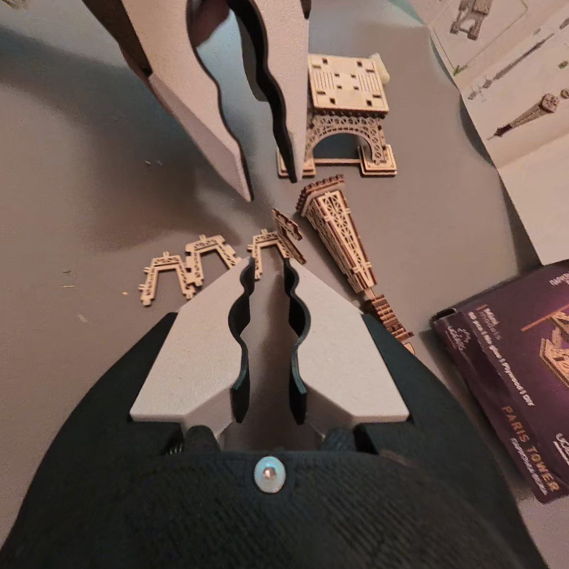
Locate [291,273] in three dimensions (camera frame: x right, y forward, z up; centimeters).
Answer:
(0.3, 11.9, 0.5)

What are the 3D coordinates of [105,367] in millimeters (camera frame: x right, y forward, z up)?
(-93, 136, -43)

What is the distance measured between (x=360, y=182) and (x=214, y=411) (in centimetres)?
17.9

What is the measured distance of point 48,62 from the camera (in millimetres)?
202

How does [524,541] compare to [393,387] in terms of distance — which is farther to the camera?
[393,387]

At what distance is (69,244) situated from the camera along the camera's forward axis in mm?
155

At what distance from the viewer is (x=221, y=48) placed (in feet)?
0.744

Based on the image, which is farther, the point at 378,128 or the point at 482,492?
the point at 378,128

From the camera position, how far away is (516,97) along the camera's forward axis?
0.201 m

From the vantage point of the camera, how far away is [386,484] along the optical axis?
5.0 centimetres

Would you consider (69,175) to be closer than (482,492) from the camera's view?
No

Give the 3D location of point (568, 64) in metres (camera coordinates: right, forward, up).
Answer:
(0.179, 0.184, 0.139)

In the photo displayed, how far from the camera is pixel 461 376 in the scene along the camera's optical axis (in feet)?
0.515

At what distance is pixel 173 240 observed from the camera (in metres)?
0.164

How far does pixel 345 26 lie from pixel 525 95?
0.534 feet

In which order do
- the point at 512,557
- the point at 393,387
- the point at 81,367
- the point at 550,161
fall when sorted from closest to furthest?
the point at 512,557 → the point at 393,387 → the point at 81,367 → the point at 550,161

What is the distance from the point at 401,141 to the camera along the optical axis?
21.2 cm

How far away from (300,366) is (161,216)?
0.461 ft

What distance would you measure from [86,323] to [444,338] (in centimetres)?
19.1

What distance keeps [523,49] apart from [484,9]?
0.178ft

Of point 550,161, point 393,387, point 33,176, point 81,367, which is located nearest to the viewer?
point 393,387

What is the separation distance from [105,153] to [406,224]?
0.209 metres

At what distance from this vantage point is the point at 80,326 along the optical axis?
5.55 inches
